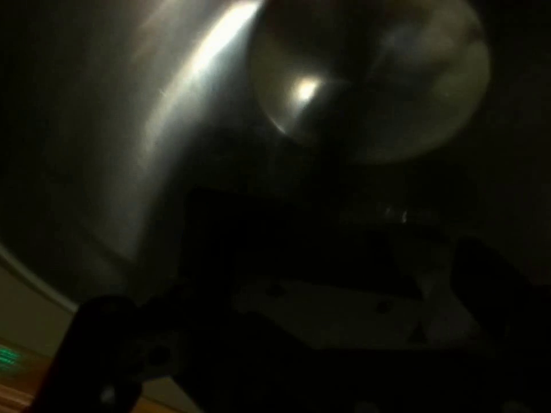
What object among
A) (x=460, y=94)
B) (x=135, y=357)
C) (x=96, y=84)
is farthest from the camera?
(x=460, y=94)

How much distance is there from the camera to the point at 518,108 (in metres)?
0.170

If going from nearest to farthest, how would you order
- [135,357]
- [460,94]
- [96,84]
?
[135,357], [96,84], [460,94]

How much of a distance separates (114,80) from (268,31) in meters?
0.060

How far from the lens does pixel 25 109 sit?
129 millimetres

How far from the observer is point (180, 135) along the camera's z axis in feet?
0.577

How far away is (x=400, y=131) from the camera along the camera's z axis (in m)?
0.187

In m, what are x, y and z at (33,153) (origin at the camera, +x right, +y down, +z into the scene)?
(-0.082, -0.018, 0.140)

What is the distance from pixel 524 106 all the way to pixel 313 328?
11.9 centimetres

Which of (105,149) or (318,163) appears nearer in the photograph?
(105,149)

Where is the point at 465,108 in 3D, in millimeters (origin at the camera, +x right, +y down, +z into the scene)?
(78, -40, 177)

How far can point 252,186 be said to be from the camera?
0.622 ft

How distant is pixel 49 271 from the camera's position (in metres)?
0.162

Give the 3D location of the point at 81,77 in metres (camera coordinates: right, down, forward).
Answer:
(-0.065, -0.043, 0.138)

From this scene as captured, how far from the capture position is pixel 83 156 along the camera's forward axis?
0.156 meters

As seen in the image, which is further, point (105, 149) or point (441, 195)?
point (441, 195)

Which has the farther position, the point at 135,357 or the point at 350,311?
the point at 350,311

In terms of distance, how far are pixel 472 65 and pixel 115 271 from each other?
0.166 m

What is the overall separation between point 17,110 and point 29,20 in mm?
29

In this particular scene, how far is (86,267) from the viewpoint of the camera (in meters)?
0.172

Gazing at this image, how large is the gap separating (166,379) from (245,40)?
224 millimetres

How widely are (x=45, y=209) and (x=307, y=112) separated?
4.39 inches

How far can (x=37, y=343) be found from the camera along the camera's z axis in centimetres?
25.8
